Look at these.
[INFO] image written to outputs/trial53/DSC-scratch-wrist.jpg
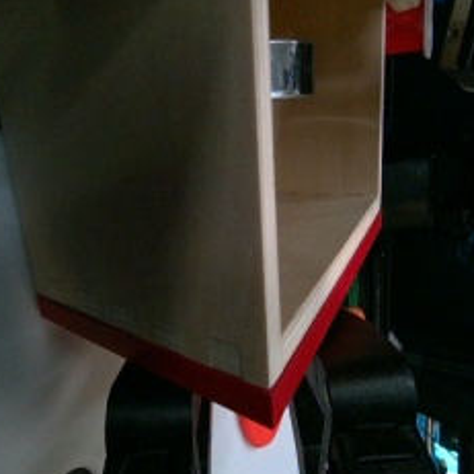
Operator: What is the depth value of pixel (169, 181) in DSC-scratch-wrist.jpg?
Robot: 63 mm.
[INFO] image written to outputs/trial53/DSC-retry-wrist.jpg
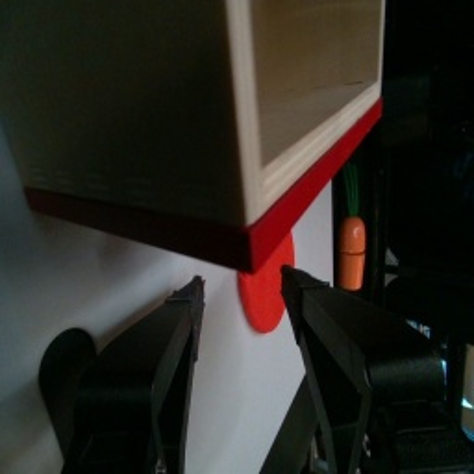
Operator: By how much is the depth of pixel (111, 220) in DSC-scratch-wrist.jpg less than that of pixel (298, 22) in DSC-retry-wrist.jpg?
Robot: 44 mm.
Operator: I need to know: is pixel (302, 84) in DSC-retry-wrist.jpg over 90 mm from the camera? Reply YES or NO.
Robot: YES.
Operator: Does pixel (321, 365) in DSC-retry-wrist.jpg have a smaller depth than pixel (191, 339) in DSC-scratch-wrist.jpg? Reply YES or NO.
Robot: NO.
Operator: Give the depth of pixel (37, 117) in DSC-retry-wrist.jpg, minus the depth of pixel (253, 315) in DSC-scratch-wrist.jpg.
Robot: 21 mm.
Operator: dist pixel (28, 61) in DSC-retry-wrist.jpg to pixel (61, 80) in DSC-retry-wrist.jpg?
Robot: 13 mm.
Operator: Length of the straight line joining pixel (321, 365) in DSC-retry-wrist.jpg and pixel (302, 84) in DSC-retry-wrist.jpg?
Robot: 88 mm.
